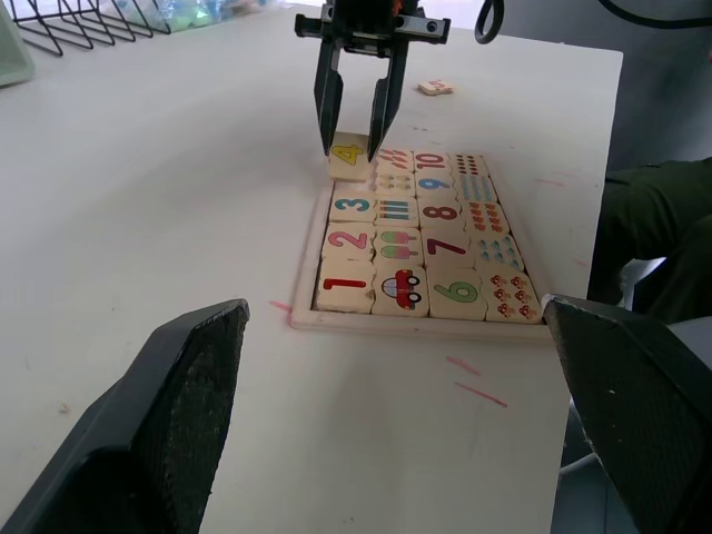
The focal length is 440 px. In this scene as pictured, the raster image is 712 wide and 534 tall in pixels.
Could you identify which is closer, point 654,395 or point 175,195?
point 654,395

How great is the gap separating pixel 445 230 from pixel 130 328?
17.5 centimetres

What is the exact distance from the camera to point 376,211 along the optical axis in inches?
10.90

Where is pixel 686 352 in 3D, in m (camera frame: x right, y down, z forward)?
(0.052, 0.014, 0.068)

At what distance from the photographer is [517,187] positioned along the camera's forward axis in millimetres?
320

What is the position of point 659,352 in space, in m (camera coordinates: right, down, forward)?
(0.048, 0.014, 0.068)

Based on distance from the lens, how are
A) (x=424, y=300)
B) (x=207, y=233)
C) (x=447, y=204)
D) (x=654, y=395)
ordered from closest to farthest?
(x=654, y=395) → (x=424, y=300) → (x=207, y=233) → (x=447, y=204)

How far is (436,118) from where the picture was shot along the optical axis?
0.415m

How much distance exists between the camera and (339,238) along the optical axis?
25.1 centimetres

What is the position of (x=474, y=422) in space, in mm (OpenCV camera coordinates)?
(45, 60, 168)

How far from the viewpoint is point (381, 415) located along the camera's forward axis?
0.551 ft

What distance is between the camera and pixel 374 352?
19.2 centimetres

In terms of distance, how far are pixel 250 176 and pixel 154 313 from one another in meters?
0.136

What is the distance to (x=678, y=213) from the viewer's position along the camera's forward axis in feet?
2.530

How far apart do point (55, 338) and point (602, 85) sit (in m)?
0.618

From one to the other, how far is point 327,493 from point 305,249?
13.2 cm

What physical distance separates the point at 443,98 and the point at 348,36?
0.215 m

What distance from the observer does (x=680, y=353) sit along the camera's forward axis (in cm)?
6.8

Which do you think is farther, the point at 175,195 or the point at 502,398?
the point at 175,195

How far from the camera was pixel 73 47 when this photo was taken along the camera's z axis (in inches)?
21.16

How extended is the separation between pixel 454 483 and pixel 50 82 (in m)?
0.511

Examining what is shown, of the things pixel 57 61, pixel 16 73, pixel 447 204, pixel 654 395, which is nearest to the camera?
pixel 654 395

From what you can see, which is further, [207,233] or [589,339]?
[207,233]
